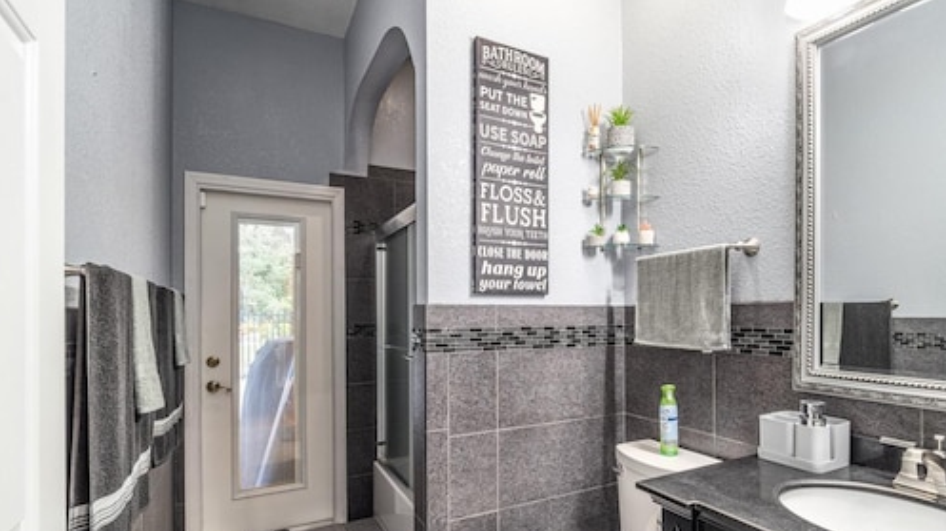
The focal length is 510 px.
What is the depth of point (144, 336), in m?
1.290
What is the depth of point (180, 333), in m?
1.951
